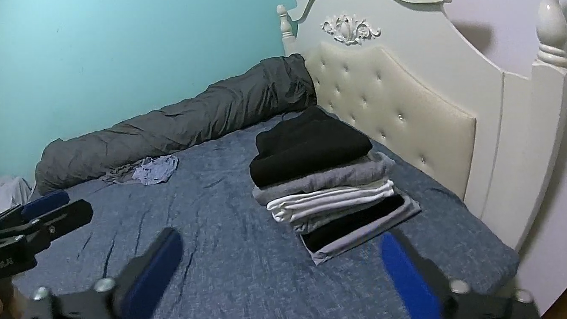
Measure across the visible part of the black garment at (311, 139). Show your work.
Actual size ≈ 20.5 cm
Edges: (257, 156), (353, 127)
Apparent size = √((353 - 257)² + (156 - 127)²) = 100 px
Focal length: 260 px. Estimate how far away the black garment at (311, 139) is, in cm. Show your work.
Depth = focal length · actual size / apparent size = 260 · 20.5 / 100 = 53.3 cm
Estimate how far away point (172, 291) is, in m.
0.521
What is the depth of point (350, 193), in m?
0.484
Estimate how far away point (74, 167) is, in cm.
108.6
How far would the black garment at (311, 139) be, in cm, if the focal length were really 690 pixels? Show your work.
Depth = focal length · actual size / apparent size = 690 · 20.5 / 100 = 141.4 cm
